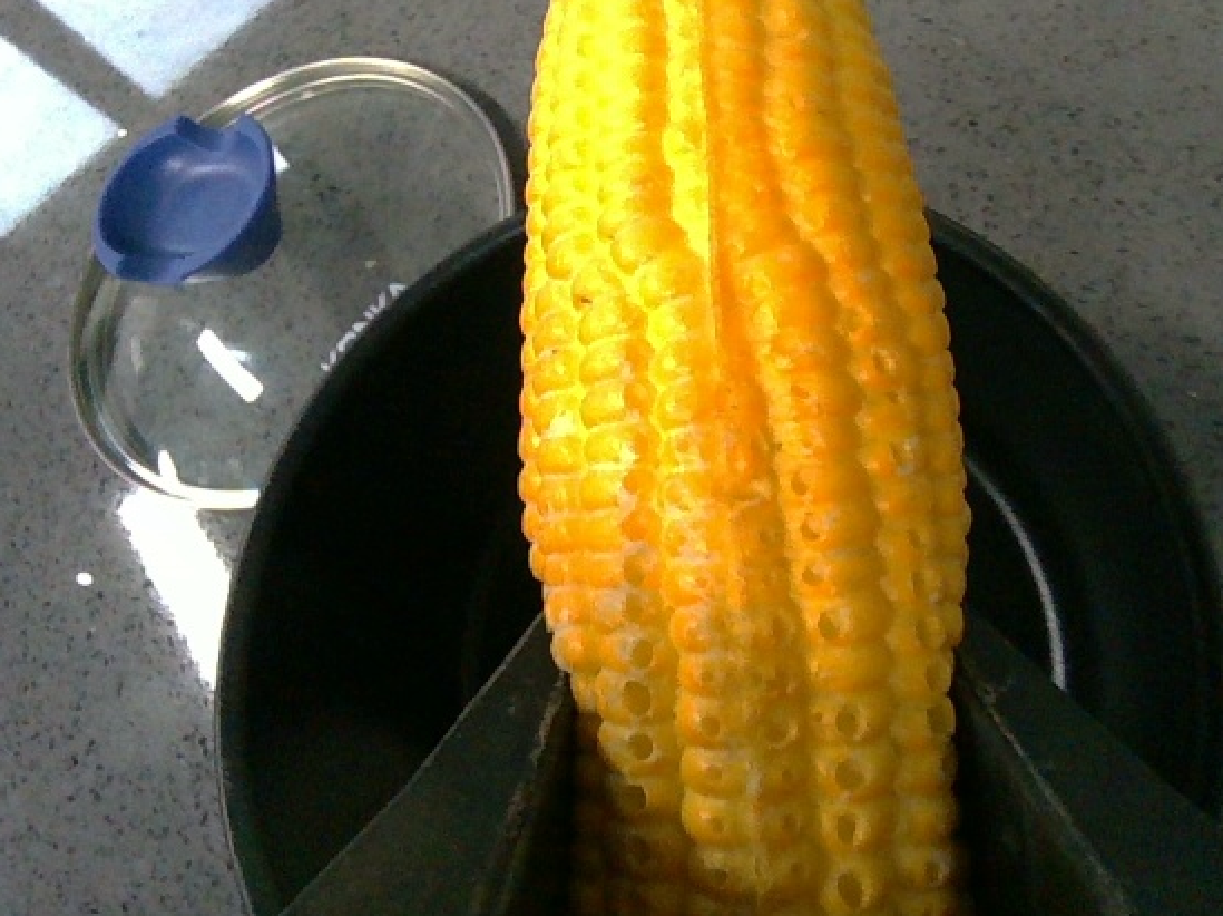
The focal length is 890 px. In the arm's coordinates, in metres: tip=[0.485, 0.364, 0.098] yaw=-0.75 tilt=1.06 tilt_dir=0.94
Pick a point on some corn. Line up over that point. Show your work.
Corn: at (731, 413)
Spot straight below the gripper: (745, 597)
Gap right in the image ≈ 0.003 m
Gap up in the image ≈ 0.006 m
Image right, in the arm's axes = (cos(yaw), sin(yaw)) = (cos(-0.75), sin(-0.75)) = (0.732, -0.682)
Image up, in the arm's axes = (-sin(yaw), cos(yaw)) = (0.682, 0.732)
Move = gap right × image right + gap up × image up = 0.003 × (0.732, -0.682) + 0.006 × (0.682, 0.732) = (0.006, 0.002) m
New position = tip + move = (0.485, 0.364) + (0.006, 0.002) = (0.491, 0.366) m
Length of the move = √(0.006² + 0.002²) = 0.006 m
Lined up to begin with (within 0.02 m)? 0.006 < 0.02, so yes
